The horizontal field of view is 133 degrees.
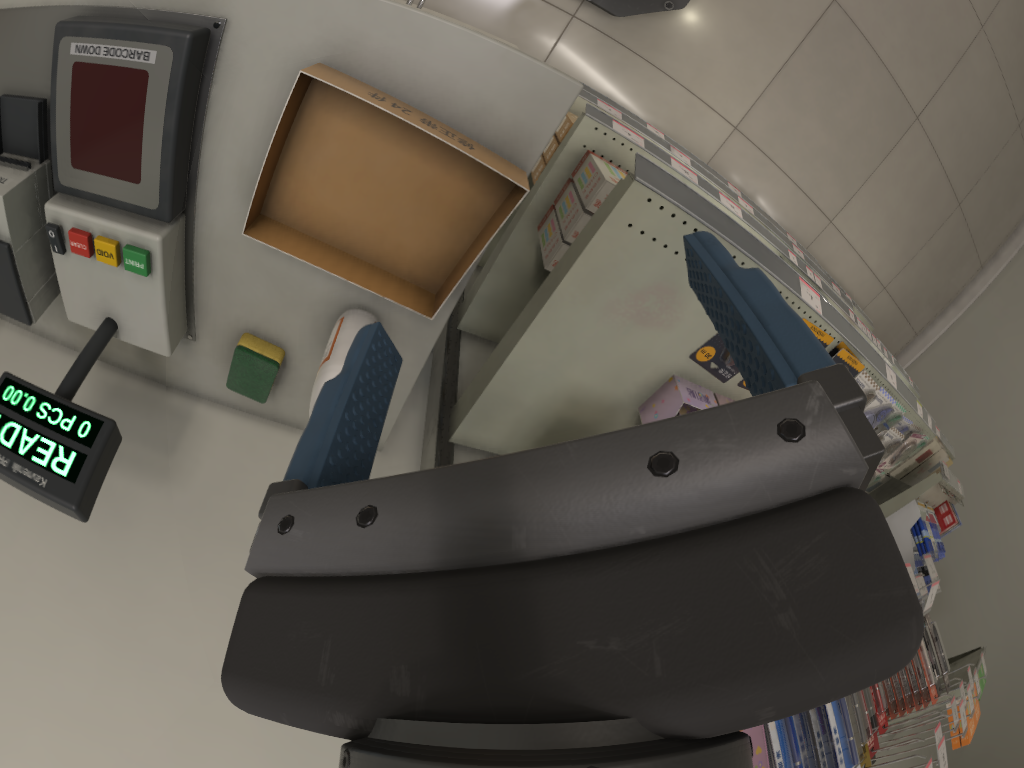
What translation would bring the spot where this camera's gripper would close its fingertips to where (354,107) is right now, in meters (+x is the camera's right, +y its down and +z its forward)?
(-0.143, -0.210, 0.161)

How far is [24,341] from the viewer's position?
0.429 meters

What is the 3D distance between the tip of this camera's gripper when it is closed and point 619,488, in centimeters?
10.1

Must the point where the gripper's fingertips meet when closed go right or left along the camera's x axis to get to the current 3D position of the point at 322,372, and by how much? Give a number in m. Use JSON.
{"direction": "left", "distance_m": 0.199}

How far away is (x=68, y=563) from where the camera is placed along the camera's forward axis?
0.333 meters

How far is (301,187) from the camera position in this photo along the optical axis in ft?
1.194

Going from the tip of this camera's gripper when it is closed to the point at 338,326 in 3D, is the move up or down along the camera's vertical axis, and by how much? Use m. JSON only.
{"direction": "up", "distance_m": 0.034}

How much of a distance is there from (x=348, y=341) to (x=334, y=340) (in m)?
0.018

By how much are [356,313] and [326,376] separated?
95mm

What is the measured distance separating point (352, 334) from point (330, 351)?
3.1 centimetres

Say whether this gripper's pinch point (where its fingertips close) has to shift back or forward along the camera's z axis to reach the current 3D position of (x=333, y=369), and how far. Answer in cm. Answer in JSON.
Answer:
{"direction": "forward", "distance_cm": 26.2}

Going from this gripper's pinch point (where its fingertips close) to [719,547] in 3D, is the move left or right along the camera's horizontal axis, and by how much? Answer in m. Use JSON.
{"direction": "right", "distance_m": 0.019}

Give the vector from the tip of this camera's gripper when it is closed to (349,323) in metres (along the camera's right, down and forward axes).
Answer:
(-0.185, -0.037, 0.308)

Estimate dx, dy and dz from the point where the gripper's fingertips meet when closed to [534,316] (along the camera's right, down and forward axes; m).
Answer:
(0.020, -0.049, 0.360)

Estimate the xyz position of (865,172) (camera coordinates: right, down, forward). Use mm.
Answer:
(1316, -788, 1133)

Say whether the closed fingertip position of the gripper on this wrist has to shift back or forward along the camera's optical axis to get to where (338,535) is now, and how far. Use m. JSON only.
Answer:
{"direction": "back", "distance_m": 0.080}

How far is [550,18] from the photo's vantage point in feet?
2.873

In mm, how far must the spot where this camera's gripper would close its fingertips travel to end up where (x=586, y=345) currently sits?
401

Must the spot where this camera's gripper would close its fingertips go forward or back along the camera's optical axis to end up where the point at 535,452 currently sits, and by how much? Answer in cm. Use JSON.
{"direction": "back", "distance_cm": 8.0}

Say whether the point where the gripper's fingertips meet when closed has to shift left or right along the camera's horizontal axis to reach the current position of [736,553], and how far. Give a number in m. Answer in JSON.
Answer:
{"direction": "right", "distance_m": 0.021}
